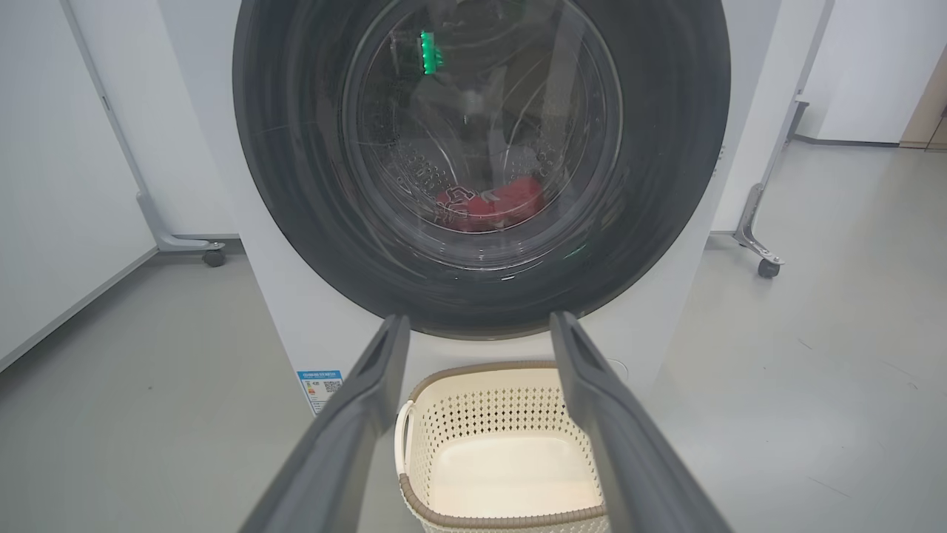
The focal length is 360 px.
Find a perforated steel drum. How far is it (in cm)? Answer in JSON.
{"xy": [414, 163], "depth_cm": 45.7}
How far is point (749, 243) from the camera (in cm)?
106.3
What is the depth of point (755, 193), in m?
1.030
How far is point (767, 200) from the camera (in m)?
1.497
